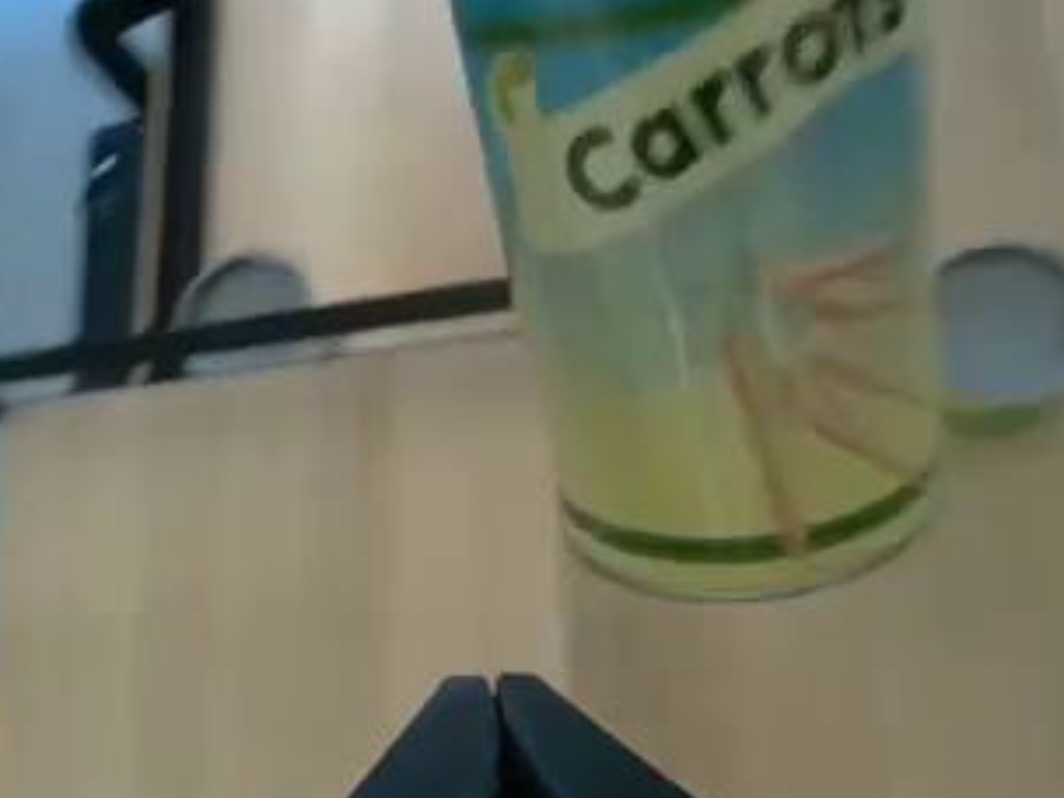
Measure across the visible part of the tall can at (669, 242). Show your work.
Physical span ≈ 6.2 cm
Endpoints: (506, 247), (926, 235)
Apparent span = √((926 − 506)² + (247 − 235)²) = 420 px
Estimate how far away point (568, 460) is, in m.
0.196
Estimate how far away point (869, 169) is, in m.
0.157
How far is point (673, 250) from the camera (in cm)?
16.1
